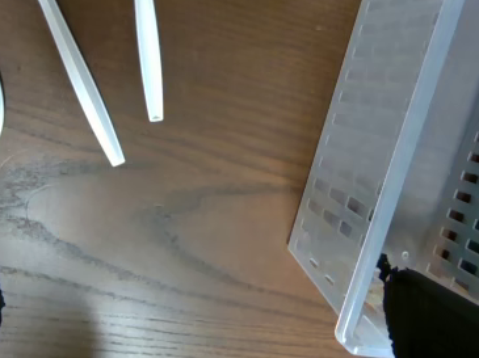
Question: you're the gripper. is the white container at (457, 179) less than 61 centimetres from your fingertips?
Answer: yes

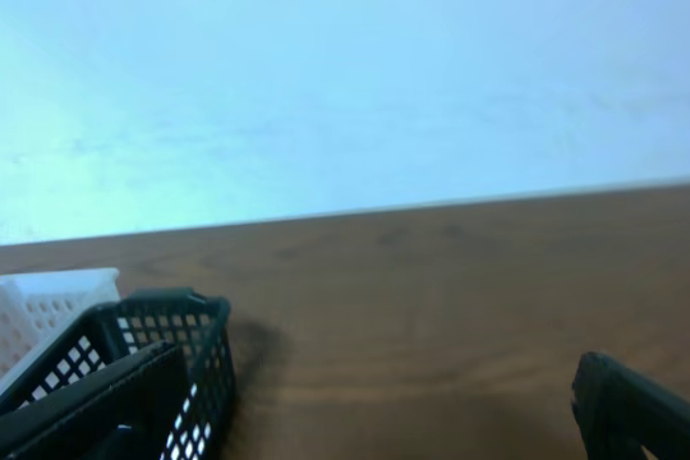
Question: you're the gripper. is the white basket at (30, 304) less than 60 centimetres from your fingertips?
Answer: yes

